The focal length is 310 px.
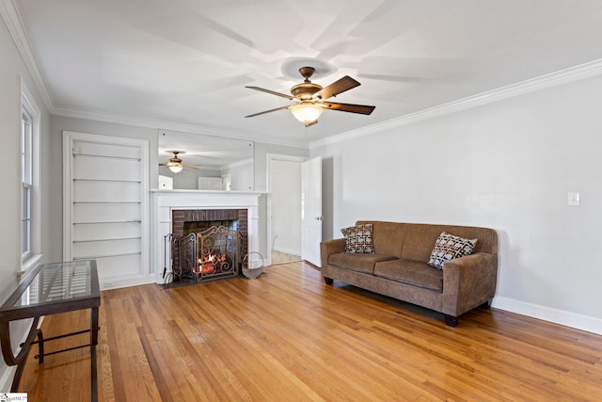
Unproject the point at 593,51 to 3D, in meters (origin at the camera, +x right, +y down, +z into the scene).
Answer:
(2.44, -1.25, 2.58)

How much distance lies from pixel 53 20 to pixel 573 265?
15.6 ft

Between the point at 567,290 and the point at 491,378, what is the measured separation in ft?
5.26

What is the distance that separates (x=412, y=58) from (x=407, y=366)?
2.48 metres

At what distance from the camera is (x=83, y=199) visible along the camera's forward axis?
4188 millimetres

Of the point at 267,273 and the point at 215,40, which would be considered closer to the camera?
the point at 215,40

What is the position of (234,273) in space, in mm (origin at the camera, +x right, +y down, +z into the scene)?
(-1083, 1183, 5043)

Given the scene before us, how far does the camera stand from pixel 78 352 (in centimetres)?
252

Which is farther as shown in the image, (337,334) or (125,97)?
(125,97)

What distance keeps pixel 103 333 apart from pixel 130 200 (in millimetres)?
2158

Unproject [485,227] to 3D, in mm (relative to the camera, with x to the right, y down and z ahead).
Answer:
(2171, 309, 3627)

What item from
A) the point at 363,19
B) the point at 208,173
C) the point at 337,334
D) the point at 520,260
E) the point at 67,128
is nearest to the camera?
the point at 363,19

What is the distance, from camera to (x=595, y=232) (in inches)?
112

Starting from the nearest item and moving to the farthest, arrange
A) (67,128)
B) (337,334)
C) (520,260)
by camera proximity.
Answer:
(337,334), (520,260), (67,128)

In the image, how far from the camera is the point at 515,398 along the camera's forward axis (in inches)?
75.4

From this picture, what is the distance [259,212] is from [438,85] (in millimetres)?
3535

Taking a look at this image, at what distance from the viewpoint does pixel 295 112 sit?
110 inches

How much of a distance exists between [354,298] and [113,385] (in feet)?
8.62

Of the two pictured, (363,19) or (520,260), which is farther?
(520,260)

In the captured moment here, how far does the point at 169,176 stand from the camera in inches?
184

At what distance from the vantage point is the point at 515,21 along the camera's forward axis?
2.13 meters

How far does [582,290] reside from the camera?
292 centimetres

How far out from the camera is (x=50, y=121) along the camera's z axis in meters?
3.90
